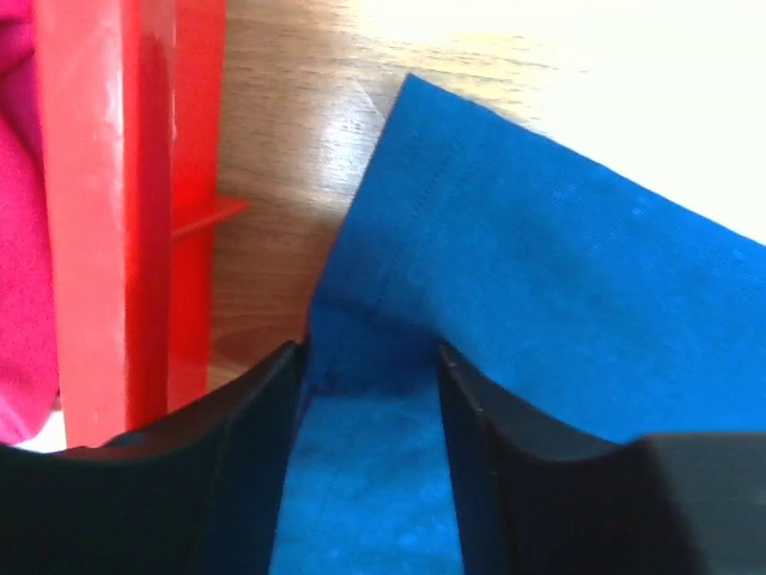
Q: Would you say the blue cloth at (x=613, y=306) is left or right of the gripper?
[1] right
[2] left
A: 1
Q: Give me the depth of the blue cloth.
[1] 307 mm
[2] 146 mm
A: 2
